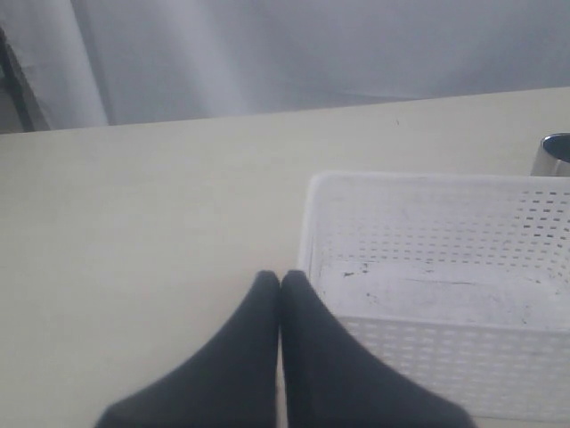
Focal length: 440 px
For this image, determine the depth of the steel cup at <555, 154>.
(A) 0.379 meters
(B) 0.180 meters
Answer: (A)
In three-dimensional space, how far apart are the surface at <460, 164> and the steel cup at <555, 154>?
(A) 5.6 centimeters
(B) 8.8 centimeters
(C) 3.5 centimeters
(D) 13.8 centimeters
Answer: (D)
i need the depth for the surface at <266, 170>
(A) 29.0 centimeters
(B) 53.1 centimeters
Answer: (B)
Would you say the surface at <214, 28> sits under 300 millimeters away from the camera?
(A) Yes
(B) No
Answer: (B)
